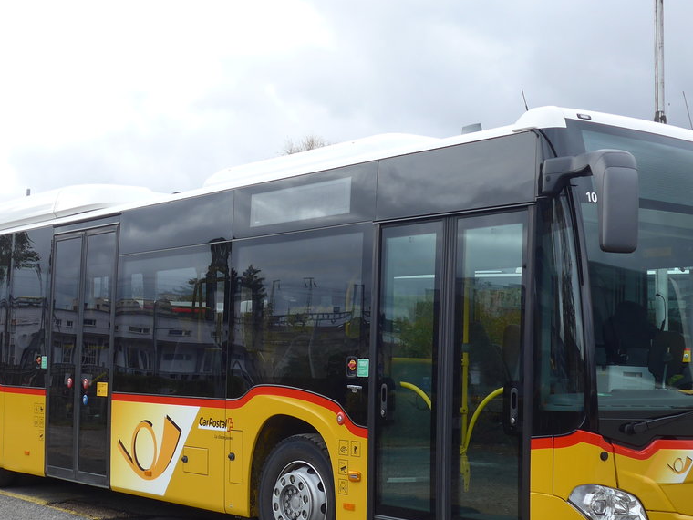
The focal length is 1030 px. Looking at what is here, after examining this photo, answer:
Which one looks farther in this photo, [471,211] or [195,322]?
[195,322]

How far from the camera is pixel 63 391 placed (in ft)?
34.8

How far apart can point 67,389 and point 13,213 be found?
2.67 metres

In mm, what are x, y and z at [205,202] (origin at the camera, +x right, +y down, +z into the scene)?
(-1221, -499, 9041)

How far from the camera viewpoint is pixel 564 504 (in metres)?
5.77

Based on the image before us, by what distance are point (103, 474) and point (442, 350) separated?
15.3ft

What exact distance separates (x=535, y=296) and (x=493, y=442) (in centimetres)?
94

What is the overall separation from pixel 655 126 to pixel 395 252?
1.91 meters

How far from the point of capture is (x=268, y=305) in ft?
26.5

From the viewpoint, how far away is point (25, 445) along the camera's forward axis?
1126cm

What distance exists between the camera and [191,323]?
8.84 meters

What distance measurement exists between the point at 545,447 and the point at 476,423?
0.57 metres

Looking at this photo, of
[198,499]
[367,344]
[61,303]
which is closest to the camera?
[367,344]

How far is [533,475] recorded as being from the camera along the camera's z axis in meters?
5.93

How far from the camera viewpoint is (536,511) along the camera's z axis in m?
5.88

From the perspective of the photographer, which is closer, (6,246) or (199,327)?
(199,327)

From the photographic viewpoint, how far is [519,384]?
611 centimetres

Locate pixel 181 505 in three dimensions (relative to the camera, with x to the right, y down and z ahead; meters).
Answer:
(-1.80, 2.68, 11.18)

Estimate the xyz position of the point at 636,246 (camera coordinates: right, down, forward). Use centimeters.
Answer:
(161, -7, 570)

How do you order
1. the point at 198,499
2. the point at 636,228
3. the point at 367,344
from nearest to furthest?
the point at 636,228
the point at 367,344
the point at 198,499

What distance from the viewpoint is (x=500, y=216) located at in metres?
6.42

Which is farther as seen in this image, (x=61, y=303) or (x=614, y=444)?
(x=61, y=303)

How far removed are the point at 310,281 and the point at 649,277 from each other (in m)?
2.62
